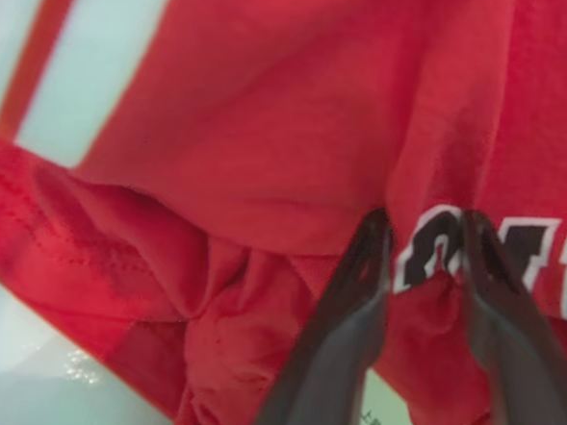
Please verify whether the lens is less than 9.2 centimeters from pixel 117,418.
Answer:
nope
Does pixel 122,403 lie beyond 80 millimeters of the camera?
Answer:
yep
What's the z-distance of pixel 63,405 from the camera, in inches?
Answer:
approx. 5.4 inches
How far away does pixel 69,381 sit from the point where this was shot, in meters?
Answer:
approx. 0.137 meters
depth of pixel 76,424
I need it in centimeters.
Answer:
approx. 13.7 centimeters
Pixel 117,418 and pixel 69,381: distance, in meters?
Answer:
approx. 0.016 meters
